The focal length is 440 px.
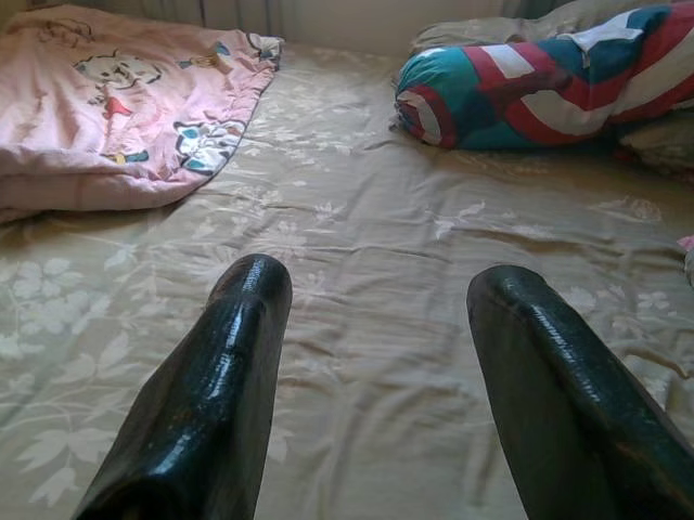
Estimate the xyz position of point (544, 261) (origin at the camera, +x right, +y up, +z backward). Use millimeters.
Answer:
(306, -1, -668)

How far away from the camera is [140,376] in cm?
44.1

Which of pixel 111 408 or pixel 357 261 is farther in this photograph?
pixel 357 261

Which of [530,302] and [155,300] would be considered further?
[155,300]

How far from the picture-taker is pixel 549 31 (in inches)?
38.20

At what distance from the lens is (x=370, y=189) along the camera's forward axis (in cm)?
76.4

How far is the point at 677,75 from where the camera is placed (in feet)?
2.473

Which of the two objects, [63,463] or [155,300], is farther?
[155,300]

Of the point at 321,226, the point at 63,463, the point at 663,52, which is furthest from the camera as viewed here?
the point at 663,52

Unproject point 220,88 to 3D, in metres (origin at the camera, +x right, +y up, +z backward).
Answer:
(-0.282, 0.386, -0.965)

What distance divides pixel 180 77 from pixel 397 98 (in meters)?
0.496

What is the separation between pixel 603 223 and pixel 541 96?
268 mm

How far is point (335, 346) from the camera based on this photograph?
1.639ft

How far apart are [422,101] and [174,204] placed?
503mm

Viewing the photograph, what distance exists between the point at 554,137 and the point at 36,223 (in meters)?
0.903

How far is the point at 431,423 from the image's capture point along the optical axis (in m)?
0.437

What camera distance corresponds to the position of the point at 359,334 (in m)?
0.517

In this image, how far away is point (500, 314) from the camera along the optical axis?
0.279ft

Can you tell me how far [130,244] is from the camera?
58.5 centimetres

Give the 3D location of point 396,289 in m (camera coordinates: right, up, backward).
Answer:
(0.066, -0.039, -0.583)

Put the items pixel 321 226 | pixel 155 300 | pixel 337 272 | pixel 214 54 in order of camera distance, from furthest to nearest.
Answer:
pixel 214 54, pixel 321 226, pixel 337 272, pixel 155 300

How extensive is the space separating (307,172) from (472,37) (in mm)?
584

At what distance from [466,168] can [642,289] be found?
37.0 cm
